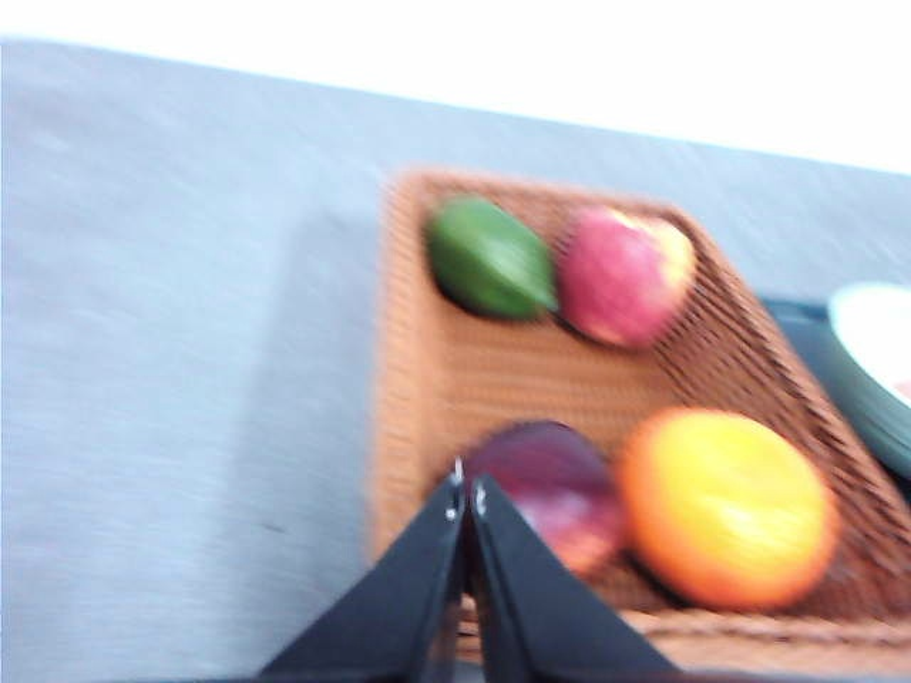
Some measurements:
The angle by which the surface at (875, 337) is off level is 60 deg.
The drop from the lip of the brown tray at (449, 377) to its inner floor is 2.2 inches.
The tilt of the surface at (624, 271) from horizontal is 63 deg.
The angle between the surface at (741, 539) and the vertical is 47 deg.
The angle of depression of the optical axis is 38 deg.
